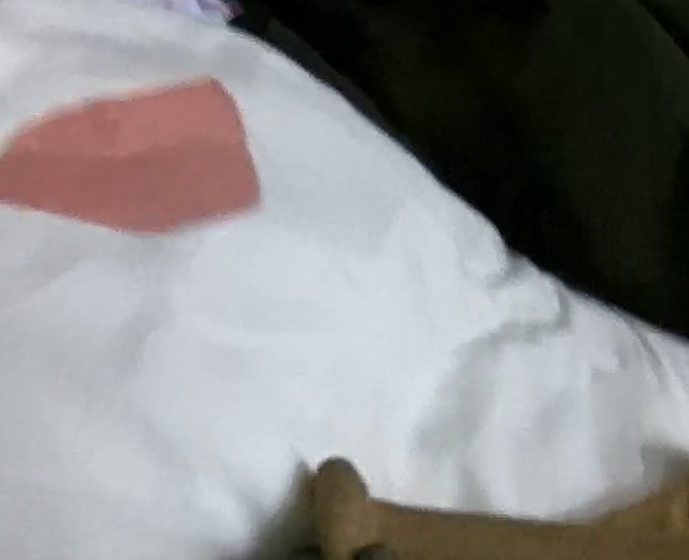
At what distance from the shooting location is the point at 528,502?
0.209 metres

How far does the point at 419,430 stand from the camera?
0.212 meters

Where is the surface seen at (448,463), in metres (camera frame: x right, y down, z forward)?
(0.030, 0.052, 0.209)

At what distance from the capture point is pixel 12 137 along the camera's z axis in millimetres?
173

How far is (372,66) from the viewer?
299 mm

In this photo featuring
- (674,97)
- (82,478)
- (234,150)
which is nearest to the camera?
(82,478)

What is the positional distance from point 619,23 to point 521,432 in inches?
6.53

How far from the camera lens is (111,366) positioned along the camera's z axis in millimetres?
152

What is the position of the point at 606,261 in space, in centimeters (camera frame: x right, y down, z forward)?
(10.5, -0.9, 29.1)

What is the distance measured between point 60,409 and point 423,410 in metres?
0.110

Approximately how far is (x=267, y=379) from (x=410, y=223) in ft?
0.292

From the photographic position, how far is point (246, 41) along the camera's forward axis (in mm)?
245

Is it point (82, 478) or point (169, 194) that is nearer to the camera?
point (82, 478)

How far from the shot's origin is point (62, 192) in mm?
170

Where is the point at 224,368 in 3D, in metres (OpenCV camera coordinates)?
(-0.027, 0.020, 0.167)

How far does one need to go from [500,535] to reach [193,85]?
14.8 cm

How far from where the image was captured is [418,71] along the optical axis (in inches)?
11.56

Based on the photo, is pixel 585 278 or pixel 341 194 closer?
pixel 341 194

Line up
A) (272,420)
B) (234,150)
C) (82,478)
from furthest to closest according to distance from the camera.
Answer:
(234,150) > (272,420) > (82,478)

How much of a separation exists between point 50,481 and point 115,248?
0.188 feet

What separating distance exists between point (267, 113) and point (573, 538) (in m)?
0.147

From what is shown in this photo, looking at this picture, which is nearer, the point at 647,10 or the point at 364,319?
the point at 364,319

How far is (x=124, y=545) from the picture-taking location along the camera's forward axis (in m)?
0.135
